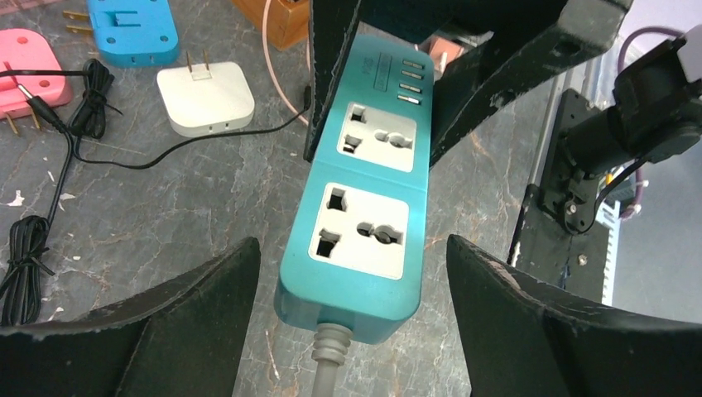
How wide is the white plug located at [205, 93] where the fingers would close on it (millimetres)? approx. 64 millimetres
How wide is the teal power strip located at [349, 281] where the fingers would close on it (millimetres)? approx. 48 millimetres
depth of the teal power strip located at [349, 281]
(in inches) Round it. approx. 5 inches
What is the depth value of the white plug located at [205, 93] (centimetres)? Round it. approx. 28 centimetres
